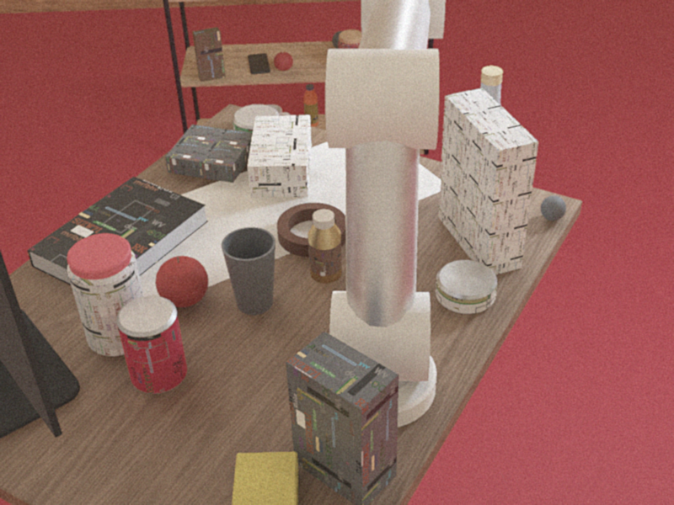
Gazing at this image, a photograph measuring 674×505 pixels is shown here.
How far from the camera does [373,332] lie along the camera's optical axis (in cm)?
103.8

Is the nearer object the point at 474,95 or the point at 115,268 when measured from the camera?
the point at 115,268

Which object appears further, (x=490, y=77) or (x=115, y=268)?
(x=490, y=77)

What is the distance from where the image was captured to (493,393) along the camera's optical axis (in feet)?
7.677

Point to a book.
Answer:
[130, 218]

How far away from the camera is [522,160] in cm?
119.9

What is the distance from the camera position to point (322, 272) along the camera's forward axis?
4.261ft

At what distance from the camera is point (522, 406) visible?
7.551 feet

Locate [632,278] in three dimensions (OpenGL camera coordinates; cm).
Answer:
(88.6, -7.7, -268.2)

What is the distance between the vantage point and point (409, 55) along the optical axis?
93.7cm

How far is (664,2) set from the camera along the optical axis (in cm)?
421.1

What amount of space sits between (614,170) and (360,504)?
239.7 cm

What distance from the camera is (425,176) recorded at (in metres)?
1.520

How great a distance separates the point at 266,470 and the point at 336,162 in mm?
688

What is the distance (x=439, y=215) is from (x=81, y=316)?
576mm

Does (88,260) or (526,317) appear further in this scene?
(526,317)

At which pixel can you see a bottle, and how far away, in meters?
[324, 248], 1.271 meters

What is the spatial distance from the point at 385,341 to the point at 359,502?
184 millimetres

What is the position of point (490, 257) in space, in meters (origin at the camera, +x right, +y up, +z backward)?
(0.222, -0.008, -1.290)
